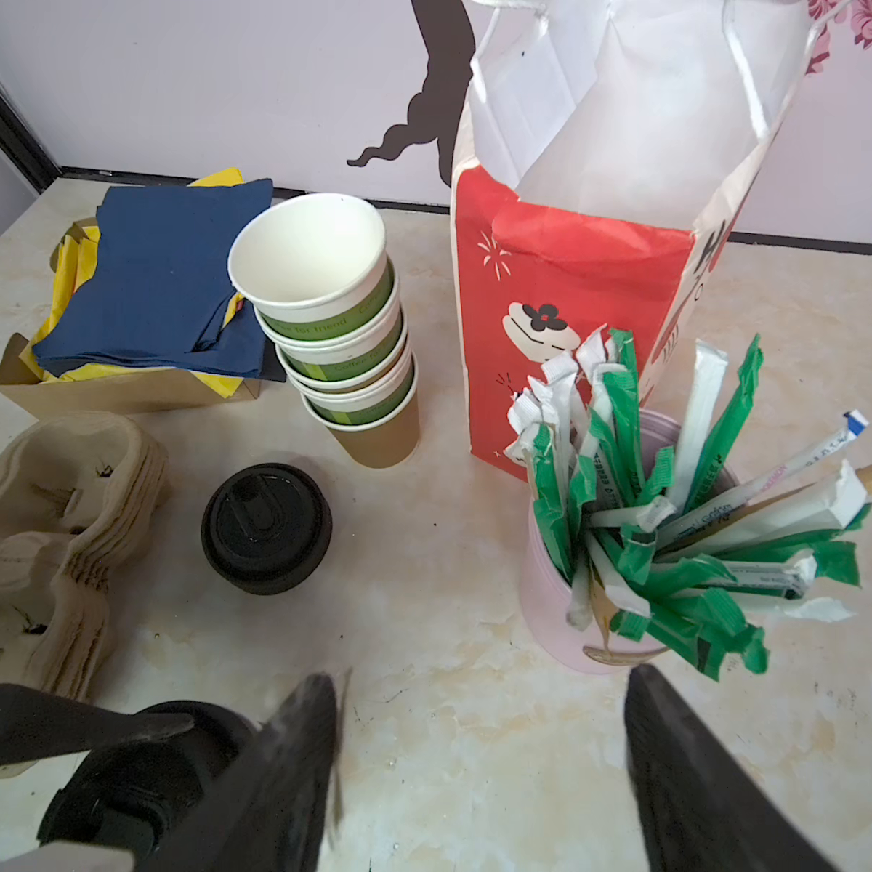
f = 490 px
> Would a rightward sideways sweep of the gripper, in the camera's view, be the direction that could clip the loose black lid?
no
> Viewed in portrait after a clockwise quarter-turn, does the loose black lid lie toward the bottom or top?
top
